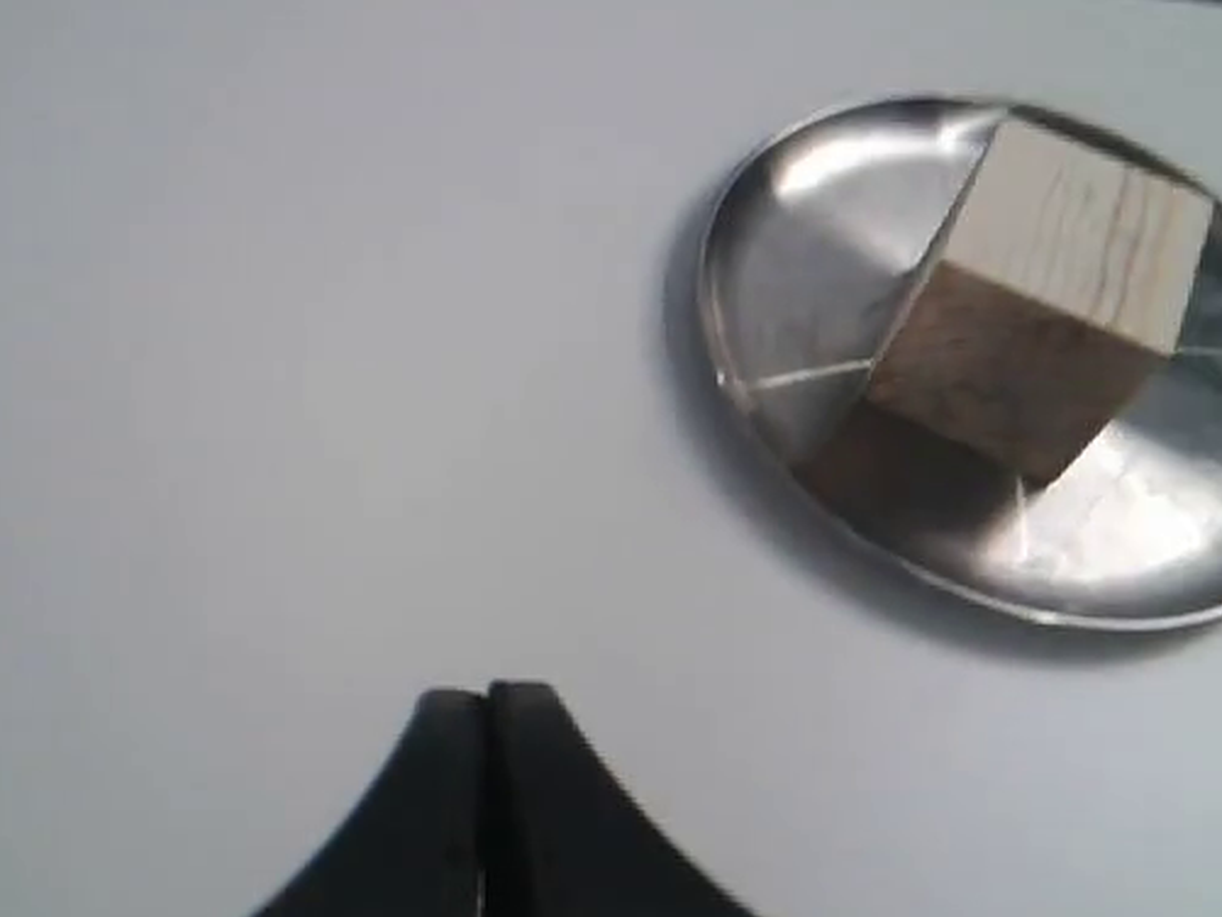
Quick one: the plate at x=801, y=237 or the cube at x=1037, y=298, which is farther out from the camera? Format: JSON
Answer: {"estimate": "plate"}
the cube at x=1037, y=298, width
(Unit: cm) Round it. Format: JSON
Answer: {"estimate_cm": 8}
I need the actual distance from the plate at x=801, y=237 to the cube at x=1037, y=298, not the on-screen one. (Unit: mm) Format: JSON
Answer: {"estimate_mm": 124}
